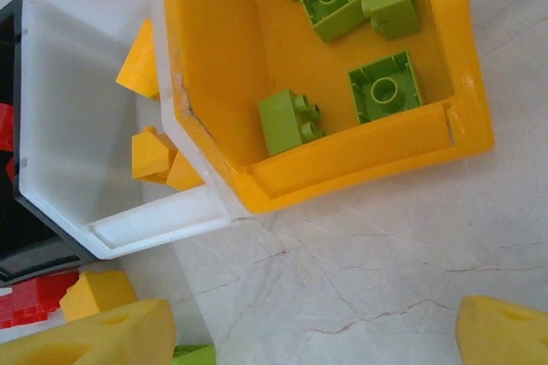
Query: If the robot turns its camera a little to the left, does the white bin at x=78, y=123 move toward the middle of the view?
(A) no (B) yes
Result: B
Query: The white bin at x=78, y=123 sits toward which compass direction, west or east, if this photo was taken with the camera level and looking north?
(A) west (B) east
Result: A
